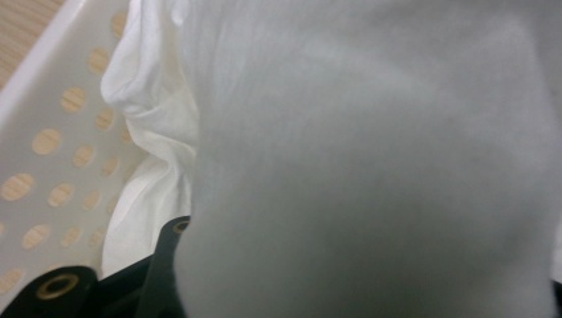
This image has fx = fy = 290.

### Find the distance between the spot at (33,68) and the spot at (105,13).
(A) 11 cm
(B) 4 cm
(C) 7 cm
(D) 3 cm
D

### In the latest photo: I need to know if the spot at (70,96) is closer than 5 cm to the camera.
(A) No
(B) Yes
A

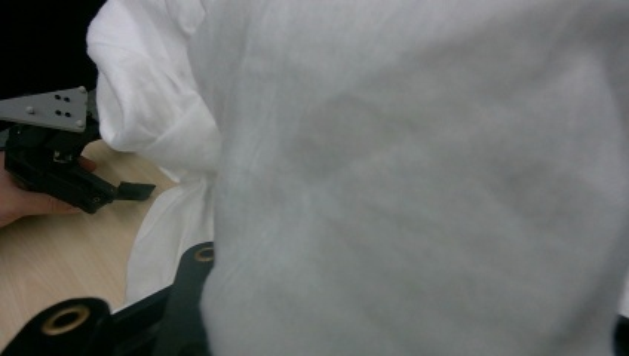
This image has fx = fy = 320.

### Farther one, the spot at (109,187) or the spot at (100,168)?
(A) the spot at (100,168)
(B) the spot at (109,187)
A

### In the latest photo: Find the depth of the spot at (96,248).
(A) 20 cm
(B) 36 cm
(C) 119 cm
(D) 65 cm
B

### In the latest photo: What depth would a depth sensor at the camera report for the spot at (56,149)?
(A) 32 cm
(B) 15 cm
A

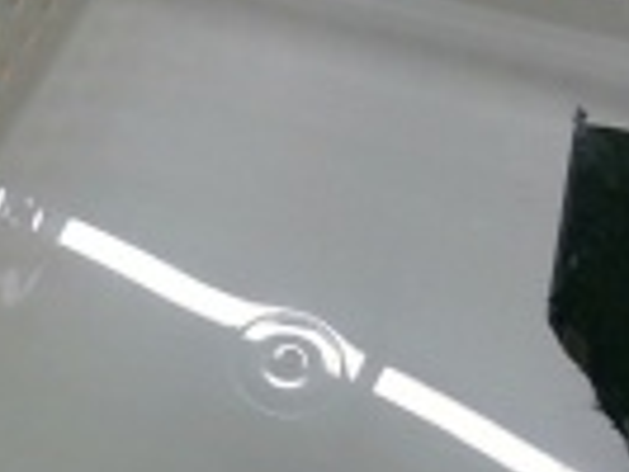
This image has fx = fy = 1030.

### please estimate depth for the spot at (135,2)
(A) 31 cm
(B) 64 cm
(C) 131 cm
A

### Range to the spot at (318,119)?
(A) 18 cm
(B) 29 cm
B

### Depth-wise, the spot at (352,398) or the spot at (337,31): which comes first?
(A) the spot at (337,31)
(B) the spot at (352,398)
B

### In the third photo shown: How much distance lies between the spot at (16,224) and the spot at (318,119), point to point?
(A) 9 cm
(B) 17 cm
A

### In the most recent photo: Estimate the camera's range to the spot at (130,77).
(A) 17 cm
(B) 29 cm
B

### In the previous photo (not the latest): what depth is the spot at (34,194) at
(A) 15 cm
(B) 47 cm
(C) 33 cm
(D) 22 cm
C

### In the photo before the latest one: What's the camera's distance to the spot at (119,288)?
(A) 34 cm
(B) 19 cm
A

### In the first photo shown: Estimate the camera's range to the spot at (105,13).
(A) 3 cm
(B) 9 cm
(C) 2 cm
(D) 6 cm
B

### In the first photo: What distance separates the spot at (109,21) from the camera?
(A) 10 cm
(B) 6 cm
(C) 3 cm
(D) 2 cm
A

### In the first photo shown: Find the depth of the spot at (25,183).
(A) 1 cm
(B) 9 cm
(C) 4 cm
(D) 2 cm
B

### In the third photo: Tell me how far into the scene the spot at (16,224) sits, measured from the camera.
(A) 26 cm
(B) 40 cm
A

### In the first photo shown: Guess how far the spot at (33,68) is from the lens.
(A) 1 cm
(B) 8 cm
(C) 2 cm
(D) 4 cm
B

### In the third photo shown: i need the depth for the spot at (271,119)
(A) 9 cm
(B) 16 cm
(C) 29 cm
C

